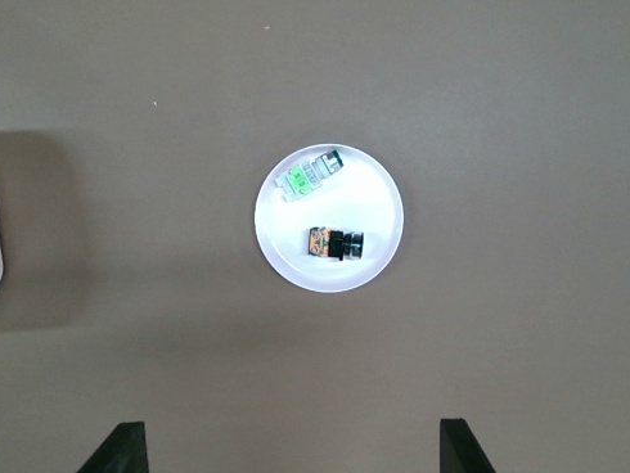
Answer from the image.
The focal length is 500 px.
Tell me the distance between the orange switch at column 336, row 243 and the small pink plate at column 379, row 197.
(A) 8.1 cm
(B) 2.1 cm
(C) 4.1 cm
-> A
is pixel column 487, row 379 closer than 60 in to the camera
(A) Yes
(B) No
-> A
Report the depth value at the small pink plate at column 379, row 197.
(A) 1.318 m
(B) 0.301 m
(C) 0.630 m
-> C
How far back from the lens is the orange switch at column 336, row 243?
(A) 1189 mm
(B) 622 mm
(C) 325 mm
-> B
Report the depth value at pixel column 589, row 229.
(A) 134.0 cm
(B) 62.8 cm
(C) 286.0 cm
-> B
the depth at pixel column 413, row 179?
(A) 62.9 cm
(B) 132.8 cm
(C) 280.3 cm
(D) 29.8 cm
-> A
